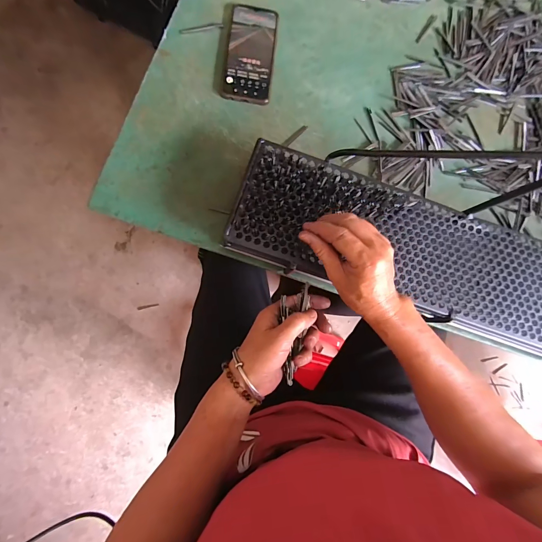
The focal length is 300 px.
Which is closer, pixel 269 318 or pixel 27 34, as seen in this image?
pixel 269 318

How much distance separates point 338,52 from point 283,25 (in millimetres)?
101

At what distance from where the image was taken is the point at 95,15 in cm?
110.8

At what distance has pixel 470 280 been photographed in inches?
15.27

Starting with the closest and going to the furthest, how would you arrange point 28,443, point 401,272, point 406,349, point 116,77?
point 406,349 < point 401,272 < point 28,443 < point 116,77

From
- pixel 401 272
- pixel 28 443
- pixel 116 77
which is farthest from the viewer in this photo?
pixel 116 77

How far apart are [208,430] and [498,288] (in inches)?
15.57

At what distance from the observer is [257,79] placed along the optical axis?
45.9 centimetres

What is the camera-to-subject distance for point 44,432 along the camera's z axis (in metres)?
0.95

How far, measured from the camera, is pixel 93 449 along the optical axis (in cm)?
95.2

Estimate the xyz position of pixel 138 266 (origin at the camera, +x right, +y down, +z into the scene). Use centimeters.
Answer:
(-44.7, -1.6, 101.4)

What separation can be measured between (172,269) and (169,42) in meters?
0.65

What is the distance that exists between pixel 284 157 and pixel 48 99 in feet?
3.70

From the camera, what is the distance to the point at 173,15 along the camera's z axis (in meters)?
0.47

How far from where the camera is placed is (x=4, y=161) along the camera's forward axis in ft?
3.40

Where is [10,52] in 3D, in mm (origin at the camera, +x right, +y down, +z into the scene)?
(-955, -804, 1099)

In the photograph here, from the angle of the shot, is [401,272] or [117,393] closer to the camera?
[401,272]

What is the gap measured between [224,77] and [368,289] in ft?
1.29

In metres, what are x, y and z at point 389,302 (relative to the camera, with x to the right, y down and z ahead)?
(0.124, 0.032, 0.310)

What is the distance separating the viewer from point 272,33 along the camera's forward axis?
0.47 m

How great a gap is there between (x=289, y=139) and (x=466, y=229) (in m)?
0.28

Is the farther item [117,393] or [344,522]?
[117,393]

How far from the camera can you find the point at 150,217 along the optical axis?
421 mm
